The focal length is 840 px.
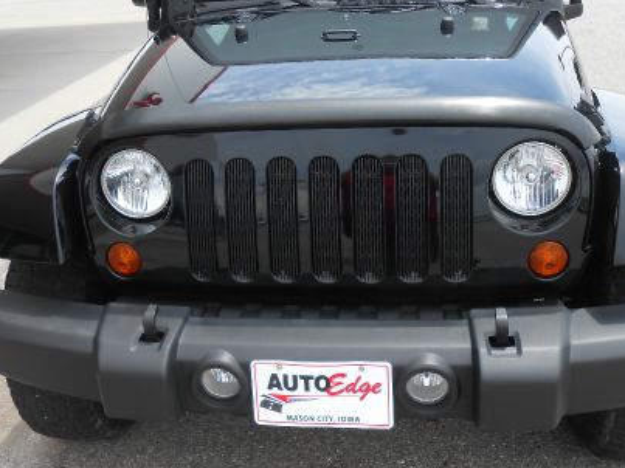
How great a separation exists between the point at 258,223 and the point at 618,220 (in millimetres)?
861

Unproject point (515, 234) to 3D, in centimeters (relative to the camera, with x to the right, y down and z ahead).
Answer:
(49, 0, 205)

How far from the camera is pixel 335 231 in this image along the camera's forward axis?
2.08m

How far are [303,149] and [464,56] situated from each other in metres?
0.63

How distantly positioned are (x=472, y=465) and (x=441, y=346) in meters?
0.80

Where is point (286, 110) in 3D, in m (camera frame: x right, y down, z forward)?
(-0.06, -0.30, 2.02)

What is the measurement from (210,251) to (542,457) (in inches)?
47.9

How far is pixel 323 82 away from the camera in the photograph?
85.9 inches

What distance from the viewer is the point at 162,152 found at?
2.08m

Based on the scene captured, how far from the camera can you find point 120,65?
9.06m

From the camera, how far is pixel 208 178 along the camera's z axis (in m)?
2.08

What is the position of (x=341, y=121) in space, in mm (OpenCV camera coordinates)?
(70, -267, 1987)

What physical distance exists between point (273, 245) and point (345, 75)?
1.66ft

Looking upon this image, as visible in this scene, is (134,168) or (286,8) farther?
(286,8)

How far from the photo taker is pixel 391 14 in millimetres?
2795

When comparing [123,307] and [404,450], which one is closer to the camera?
[123,307]

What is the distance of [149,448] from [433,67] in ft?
4.86

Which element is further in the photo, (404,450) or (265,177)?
(404,450)

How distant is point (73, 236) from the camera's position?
7.52ft

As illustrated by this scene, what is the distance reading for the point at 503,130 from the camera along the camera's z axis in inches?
78.1

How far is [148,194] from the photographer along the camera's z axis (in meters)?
2.13
